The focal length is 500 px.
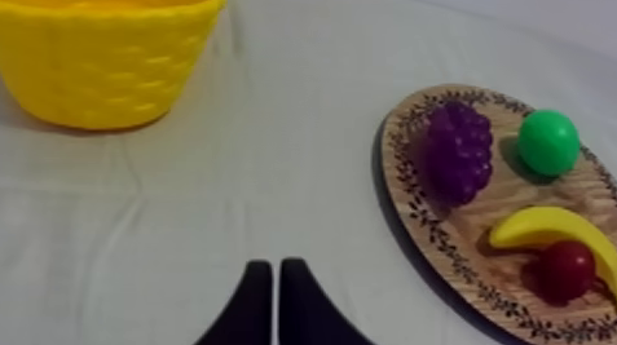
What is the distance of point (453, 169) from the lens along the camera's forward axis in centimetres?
39.7

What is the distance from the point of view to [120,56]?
0.329m

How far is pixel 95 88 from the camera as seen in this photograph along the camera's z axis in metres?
0.345

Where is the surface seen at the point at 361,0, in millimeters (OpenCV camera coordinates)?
(78, -245, 683)

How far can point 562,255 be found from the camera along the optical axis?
0.367 m

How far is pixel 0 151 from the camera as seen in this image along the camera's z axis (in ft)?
1.137

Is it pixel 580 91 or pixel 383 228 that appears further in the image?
pixel 580 91

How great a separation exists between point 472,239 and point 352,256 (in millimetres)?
113

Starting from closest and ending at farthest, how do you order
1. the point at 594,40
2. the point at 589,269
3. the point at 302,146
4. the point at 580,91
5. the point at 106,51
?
the point at 106,51 < the point at 589,269 < the point at 302,146 < the point at 580,91 < the point at 594,40

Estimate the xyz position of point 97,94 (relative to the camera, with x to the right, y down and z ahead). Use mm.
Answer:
(-158, -60, 351)

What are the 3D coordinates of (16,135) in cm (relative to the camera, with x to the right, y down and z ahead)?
(-24.0, -3.3, 36.2)

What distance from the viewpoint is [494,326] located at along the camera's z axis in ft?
1.142

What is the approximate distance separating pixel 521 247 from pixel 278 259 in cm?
21.6

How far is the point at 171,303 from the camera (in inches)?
11.83

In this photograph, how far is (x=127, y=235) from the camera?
32.8 centimetres

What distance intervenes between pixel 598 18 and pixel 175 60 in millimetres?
818

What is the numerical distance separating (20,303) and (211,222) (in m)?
0.148

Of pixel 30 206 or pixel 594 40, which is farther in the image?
pixel 594 40

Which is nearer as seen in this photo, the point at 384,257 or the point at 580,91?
the point at 384,257

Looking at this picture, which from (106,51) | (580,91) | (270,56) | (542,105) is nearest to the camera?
(106,51)

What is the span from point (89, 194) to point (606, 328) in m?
0.437

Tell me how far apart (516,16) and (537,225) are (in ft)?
1.734

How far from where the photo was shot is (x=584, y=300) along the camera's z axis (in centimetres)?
38.2
